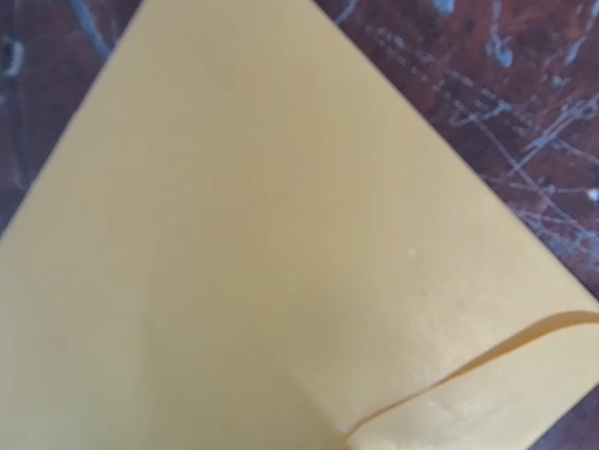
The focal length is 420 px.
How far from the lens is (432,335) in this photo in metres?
0.082

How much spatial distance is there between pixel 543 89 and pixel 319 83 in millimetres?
40

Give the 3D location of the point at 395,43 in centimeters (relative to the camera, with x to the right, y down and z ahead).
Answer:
(1.6, -2.8, 7.1)

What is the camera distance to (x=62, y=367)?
0.272ft

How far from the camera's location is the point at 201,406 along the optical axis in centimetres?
8.5

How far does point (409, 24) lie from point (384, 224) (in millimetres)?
31

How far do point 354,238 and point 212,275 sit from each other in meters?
0.027

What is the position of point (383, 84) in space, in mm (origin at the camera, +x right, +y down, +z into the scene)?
(15, -22, 72)

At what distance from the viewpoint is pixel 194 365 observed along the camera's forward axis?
8.3 centimetres

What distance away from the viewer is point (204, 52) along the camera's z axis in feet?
0.233

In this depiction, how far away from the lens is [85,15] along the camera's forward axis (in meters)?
0.071

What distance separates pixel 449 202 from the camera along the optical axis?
7.6 centimetres

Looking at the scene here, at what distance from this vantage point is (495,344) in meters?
0.083

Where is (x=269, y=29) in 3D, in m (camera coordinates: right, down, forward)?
(-0.004, -0.029, 0.070)

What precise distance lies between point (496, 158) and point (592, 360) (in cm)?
4.9

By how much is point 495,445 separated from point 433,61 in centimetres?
7.9

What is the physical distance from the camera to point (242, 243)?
0.254 ft

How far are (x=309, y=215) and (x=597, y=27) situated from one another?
0.059m
